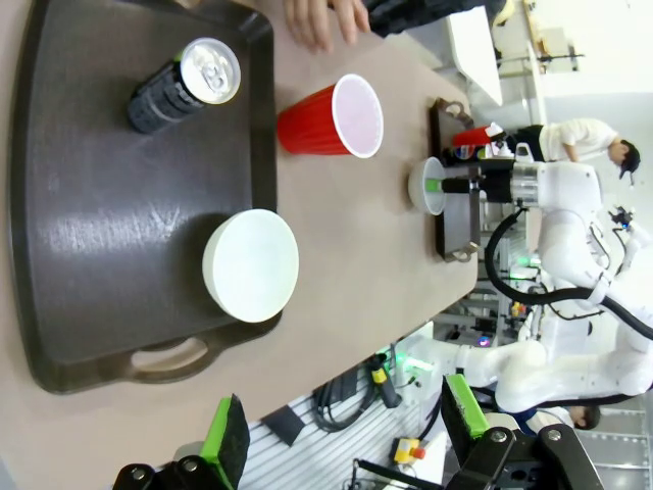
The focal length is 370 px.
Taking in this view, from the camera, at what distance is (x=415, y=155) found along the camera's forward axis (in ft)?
2.433

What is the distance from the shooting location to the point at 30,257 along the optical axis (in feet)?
0.771

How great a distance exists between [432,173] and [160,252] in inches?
21.63

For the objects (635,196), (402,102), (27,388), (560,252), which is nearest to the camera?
(27,388)

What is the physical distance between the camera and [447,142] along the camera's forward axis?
862mm

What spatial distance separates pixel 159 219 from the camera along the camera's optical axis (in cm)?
33.1

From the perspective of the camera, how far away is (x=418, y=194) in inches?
26.40

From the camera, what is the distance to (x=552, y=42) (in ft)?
9.382

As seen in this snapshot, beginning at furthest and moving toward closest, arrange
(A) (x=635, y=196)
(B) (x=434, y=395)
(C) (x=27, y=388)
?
(A) (x=635, y=196) > (B) (x=434, y=395) > (C) (x=27, y=388)

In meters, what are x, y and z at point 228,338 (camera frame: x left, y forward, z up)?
(0.107, 0.386, -0.095)

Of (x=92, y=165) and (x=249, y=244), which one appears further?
(x=249, y=244)

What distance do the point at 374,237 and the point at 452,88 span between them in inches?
22.83

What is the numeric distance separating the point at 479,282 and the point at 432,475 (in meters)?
1.451

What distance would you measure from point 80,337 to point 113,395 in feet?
0.225

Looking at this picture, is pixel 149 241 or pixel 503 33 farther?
pixel 503 33

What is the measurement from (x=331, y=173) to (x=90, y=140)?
0.340 meters

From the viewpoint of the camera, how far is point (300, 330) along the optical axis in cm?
49.6

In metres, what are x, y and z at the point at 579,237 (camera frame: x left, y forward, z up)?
(-0.443, 0.545, 0.024)

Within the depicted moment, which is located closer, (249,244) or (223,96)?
(223,96)

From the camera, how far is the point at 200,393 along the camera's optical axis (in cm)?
37.4

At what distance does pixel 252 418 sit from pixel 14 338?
0.989ft

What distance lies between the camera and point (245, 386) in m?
0.424

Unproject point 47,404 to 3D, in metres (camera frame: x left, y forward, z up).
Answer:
(0.249, 0.242, -0.137)
